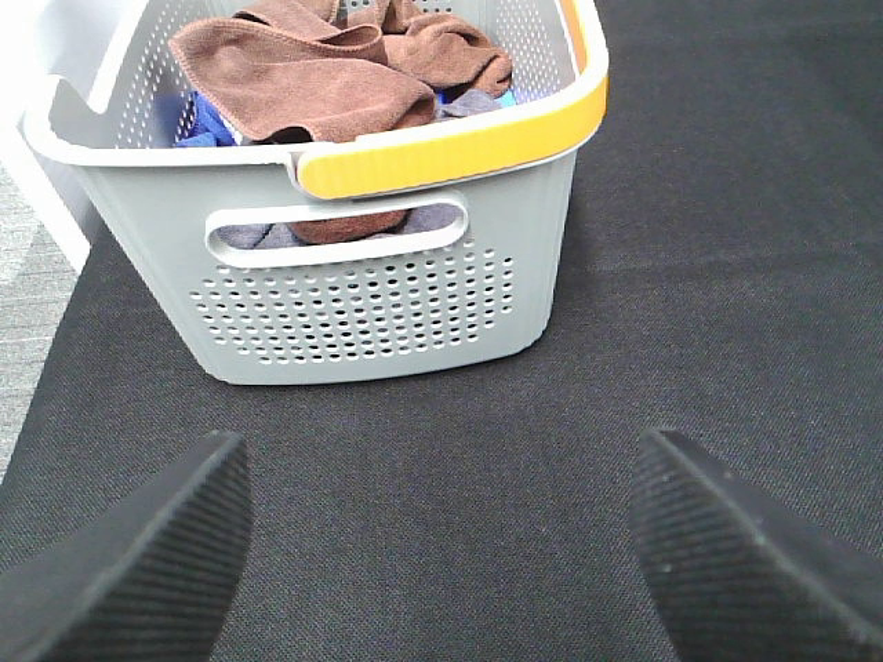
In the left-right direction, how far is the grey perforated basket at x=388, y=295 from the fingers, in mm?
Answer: 23 to the left
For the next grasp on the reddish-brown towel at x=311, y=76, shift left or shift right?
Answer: left
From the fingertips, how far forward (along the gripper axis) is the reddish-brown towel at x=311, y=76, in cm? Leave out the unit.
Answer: 36.8
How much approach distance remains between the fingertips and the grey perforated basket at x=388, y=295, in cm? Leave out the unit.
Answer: 23.5
